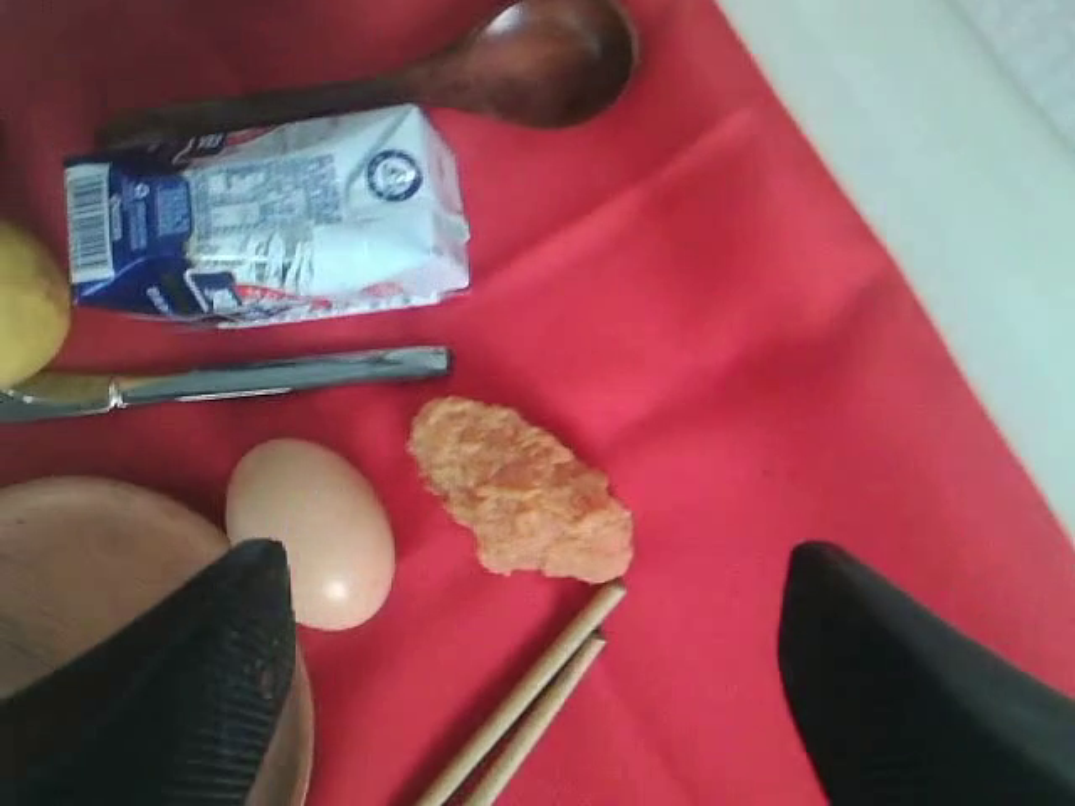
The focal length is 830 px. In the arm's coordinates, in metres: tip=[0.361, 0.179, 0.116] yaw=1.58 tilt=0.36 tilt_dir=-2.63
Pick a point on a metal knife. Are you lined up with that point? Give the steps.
Metal knife: at (51, 395)
Going straight down, the gripper lands at: (606, 470)
Gap right in the image ≈ -0.181 m
Gap up in the image ≈ 0.016 m
Image right, in the arm's axes = (cos(yaw), sin(yaw)) = (cos(1.58), sin(1.58)) = (-0.009, 1.000)
Image up, in the arm's axes = (-sin(yaw), cos(yaw)) = (-1.000, -0.009)
Move = gap right × image right + gap up × image up = -0.181 × (-0.009, 1.000) + 0.016 × (-1.000, -0.009) = (-0.014, -0.181) m
New position = tip + move = (0.361, 0.179) + (-0.014, -0.181) = (0.347, -0.002) m
Length of the move = √((-0.014)² + (-0.181)²) = 0.182 m
Lined up (within 0.02 m)? 0.182 ≥ 0.02, so no
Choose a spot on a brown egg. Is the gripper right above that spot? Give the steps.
Brown egg: at (296, 494)
Going straight down, the gripper lands at: (606, 470)
Gap right in the image ≈ -0.083 m
Gap up in the image ≈ -0.006 m
Image right, in the arm's axes = (cos(yaw), sin(yaw)) = (cos(1.58), sin(1.58)) = (-0.009, 1.000)
Image up, in the arm's axes = (-sin(yaw), cos(yaw)) = (-1.000, -0.009)
Move = gap right × image right + gap up × image up = -0.083 × (-0.009, 1.000) + (-0.006) × (-1.000, -0.009) = (0.007, -0.083) m
New position = tip + move = (0.361, 0.179) + (0.007, -0.083) = (0.368, 0.096) m
Length of the move = √(0.007² + (-0.083)²) = 0.083 m
Lined up (within 0.02 m)? 0.083 ≥ 0.02, so no
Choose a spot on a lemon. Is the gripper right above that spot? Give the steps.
Lemon: at (36, 298)
Going straight down, the gripper lands at: (606, 470)
Gap right in the image ≈ -0.169 m
Gap up in the image ≈ 0.047 m
Image right, in the arm's axes = (cos(yaw), sin(yaw)) = (cos(1.58), sin(1.58)) = (-0.009, 1.000)
Image up, in the arm's axes = (-sin(yaw), cos(yaw)) = (-1.000, -0.009)
Move = gap right × image right + gap up × image up = -0.169 × (-0.009, 1.000) + 0.047 × (-1.000, -0.009) = (-0.045, -0.169) m
New position = tip + move = (0.361, 0.179) + (-0.045, -0.169) = (0.316, 0.010) m
Length of the move = √((-0.045)² + (-0.169)²) = 0.175 m
Lined up (within 0.02 m)? 0.175 ≥ 0.02, so no
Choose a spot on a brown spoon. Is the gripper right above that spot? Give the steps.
Brown spoon: at (546, 62)
Going straight down, the gripper lands at: (606, 470)
Gap right in the image ≈ -0.022 m
Gap up in the image ≈ 0.120 m
Image right, in the arm's axes = (cos(yaw), sin(yaw)) = (cos(1.58), sin(1.58)) = (-0.009, 1.000)
Image up, in the arm's axes = (-sin(yaw), cos(yaw)) = (-1.000, -0.009)
Move = gap right × image right + gap up × image up = -0.022 × (-0.009, 1.000) + 0.120 × (-1.000, -0.009) = (-0.120, -0.023) m
New position = tip + move = (0.361, 0.179) + (-0.120, -0.023) = (0.241, 0.156) m
Length of the move = √((-0.120)² + (-0.023)²) = 0.122 m
Lined up (within 0.02 m)? 0.122 ≥ 0.02, so no
